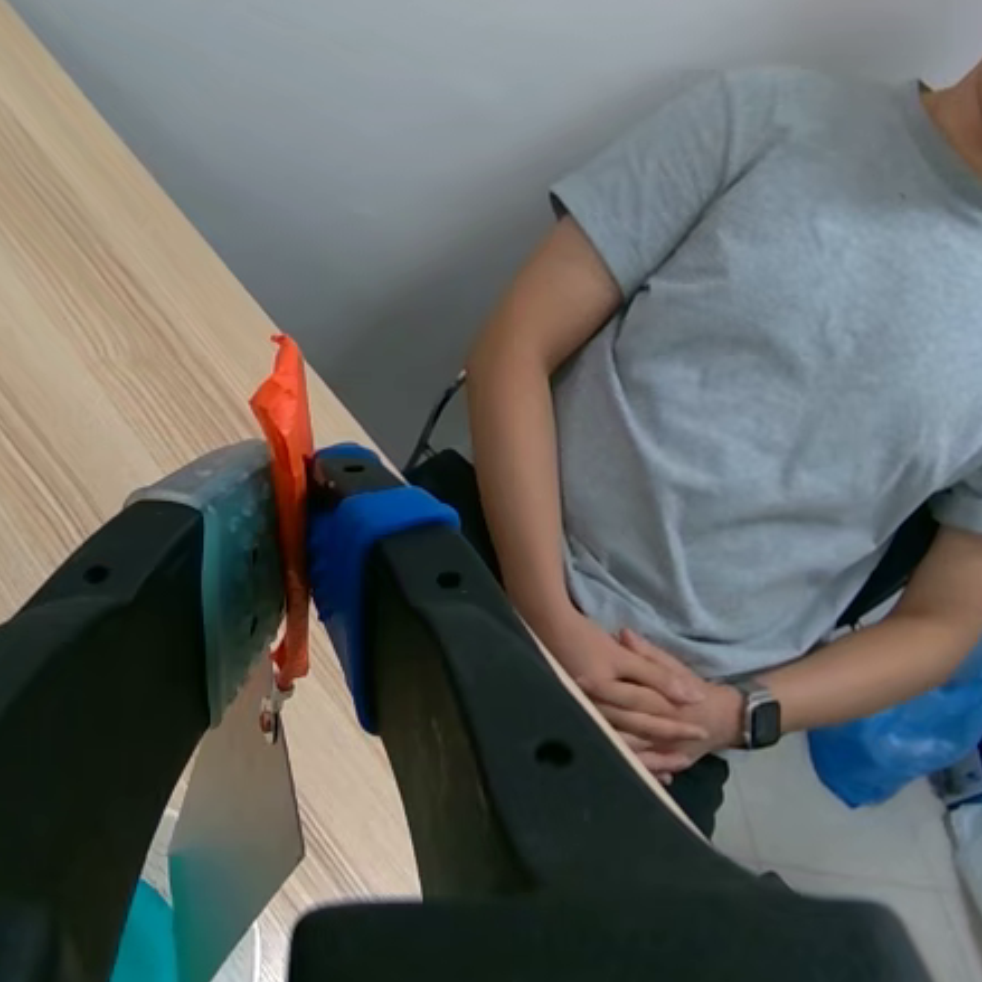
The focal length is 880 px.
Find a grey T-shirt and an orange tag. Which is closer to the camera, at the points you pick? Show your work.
Grey T-shirt: at (844, 345), depth ~ 73.7 cm
Orange tag: at (287, 461), depth ~ 12.1 cm
Compare the depths: 12.1 < 73.7
Answer: orange tag
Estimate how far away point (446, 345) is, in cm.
112.3
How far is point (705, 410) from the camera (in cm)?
76.9
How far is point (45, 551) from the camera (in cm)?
44.4
